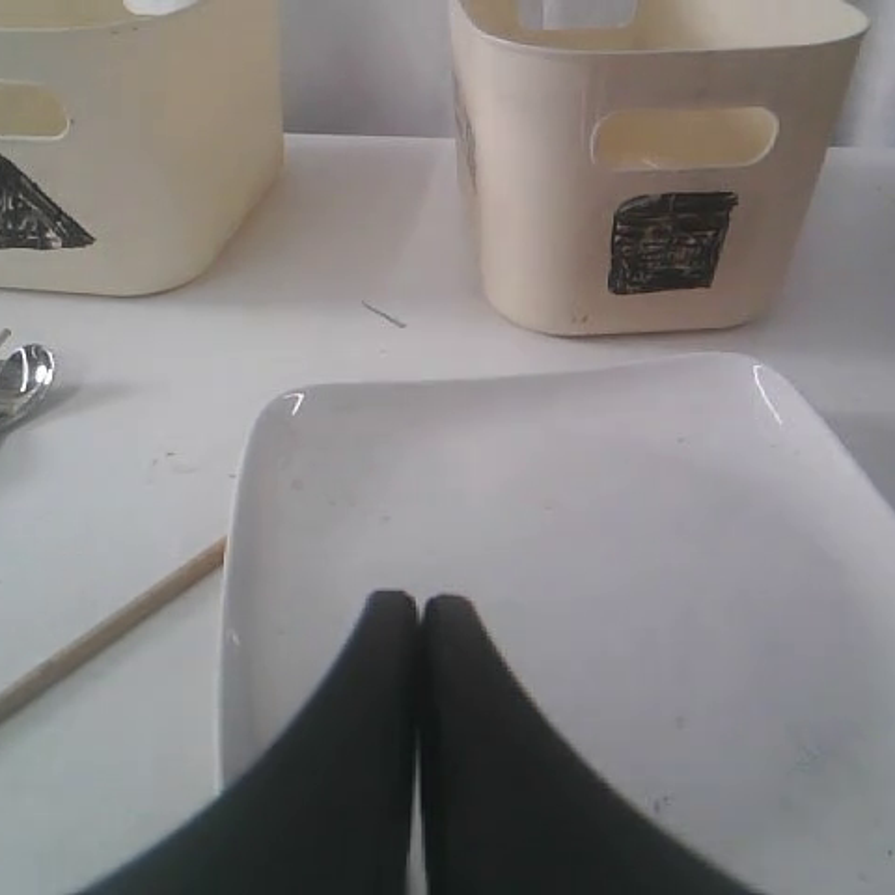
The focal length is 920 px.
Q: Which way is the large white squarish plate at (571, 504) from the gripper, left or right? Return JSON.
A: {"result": "right"}
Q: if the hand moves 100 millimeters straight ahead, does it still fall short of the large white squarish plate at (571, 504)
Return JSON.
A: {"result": true}
